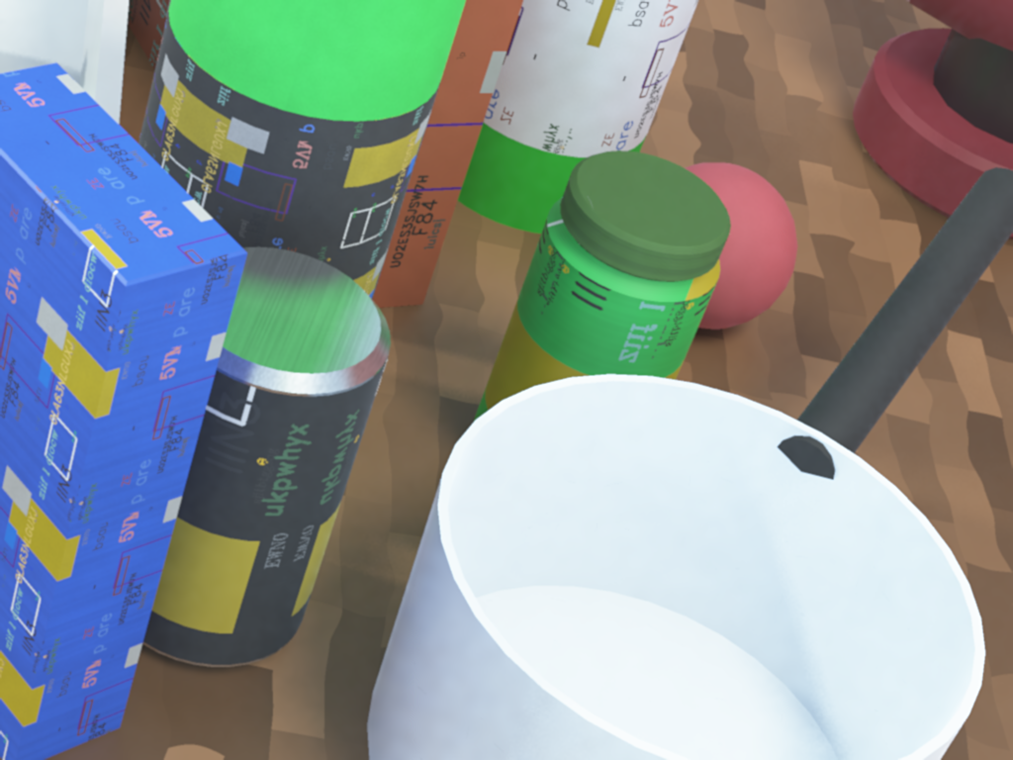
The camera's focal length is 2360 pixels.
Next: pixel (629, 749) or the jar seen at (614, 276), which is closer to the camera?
pixel (629, 749)
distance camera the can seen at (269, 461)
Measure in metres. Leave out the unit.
0.683
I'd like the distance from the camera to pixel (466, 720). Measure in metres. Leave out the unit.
0.667
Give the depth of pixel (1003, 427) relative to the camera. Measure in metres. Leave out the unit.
0.968
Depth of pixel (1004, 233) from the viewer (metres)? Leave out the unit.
0.855
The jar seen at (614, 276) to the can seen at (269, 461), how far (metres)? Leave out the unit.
0.156
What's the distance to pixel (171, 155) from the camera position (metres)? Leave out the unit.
0.737
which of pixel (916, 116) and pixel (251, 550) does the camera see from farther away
pixel (916, 116)
